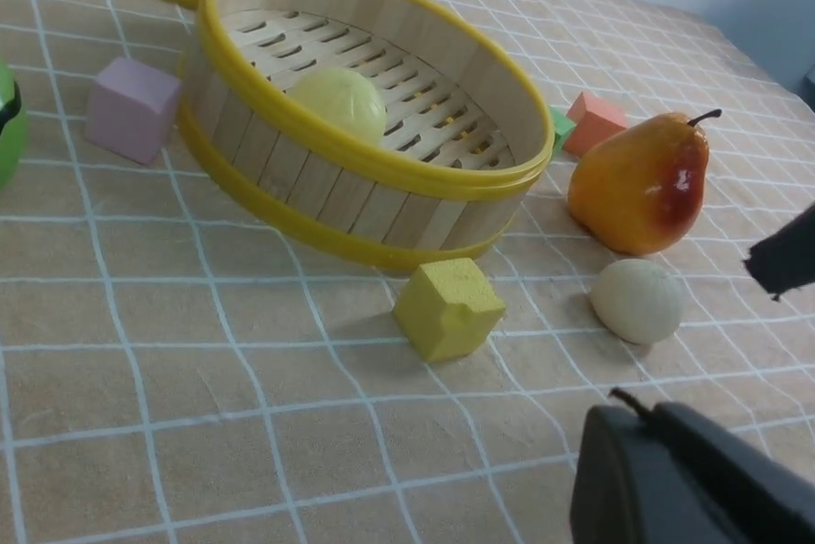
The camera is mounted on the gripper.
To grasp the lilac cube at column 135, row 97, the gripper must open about 4.2 centimeters.
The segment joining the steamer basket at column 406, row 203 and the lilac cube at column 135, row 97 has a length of 14.4 centimeters.
